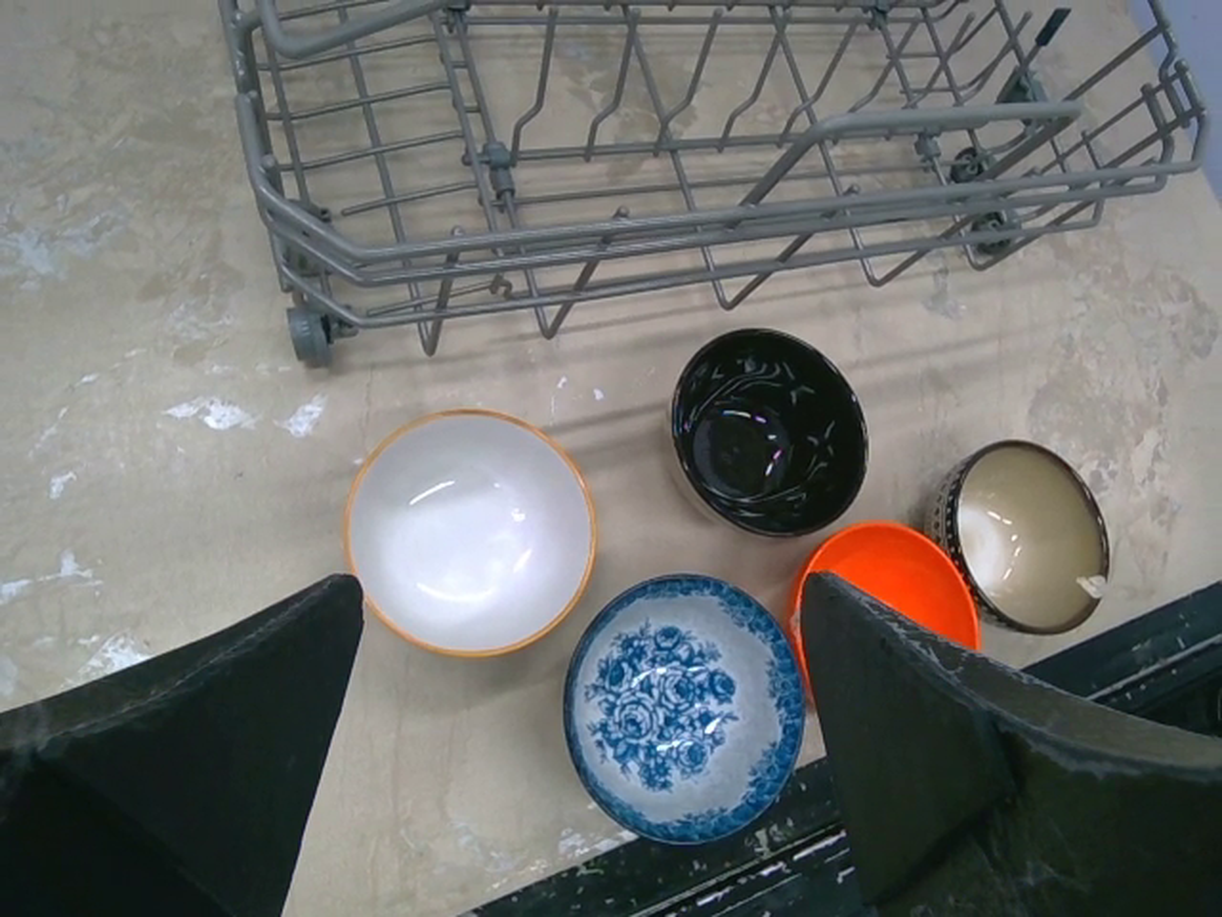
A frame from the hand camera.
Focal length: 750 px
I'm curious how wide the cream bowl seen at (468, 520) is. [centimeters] 11.2
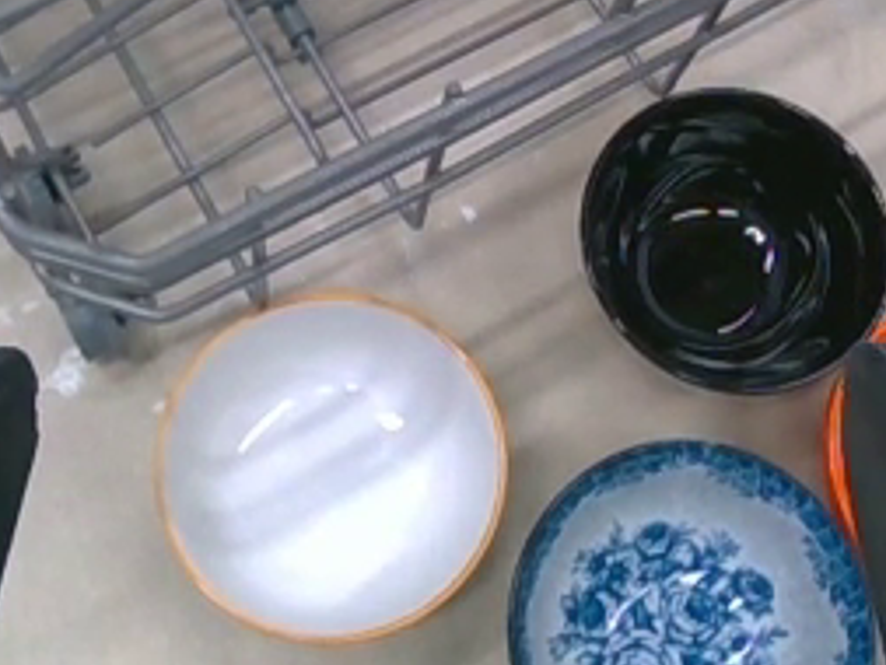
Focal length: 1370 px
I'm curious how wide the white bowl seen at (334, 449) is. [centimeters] 11.4
